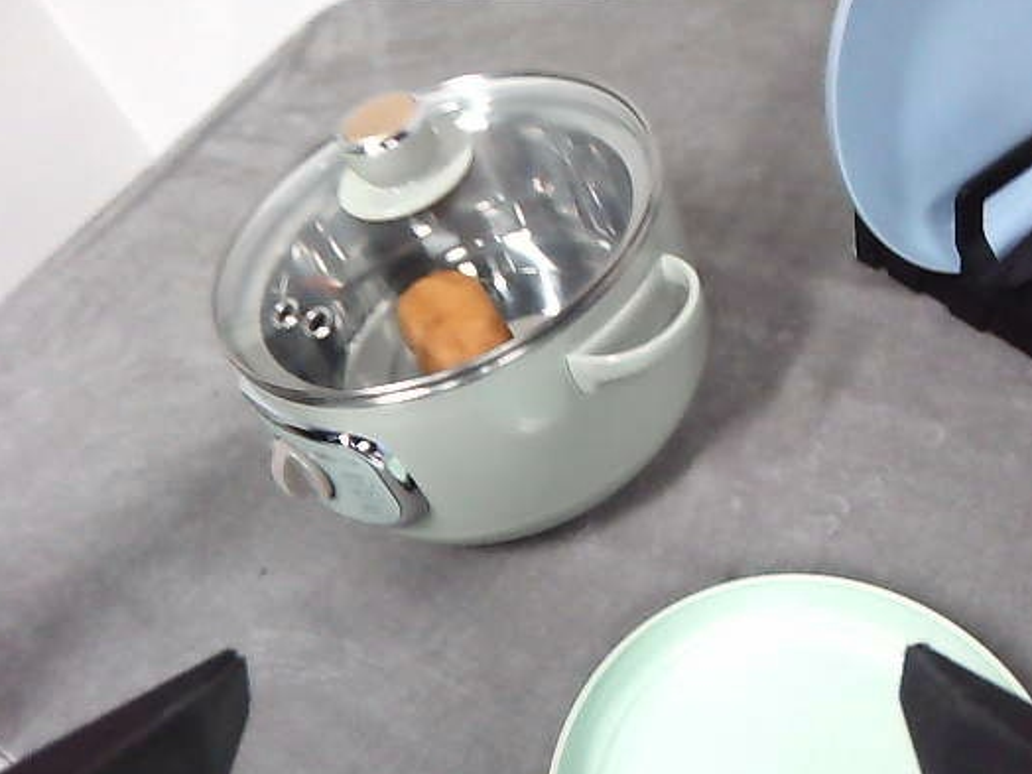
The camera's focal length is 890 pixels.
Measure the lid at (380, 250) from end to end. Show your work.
Real size ≈ 23.7 cm
Edge pixels: (214, 298), (658, 172)
Size in pixels = √((658 − 214)² + (298 − 172)²) = 462 px
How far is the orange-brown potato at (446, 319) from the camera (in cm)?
48.3
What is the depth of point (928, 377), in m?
0.475
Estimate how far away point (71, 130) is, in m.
1.446
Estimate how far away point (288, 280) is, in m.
0.493
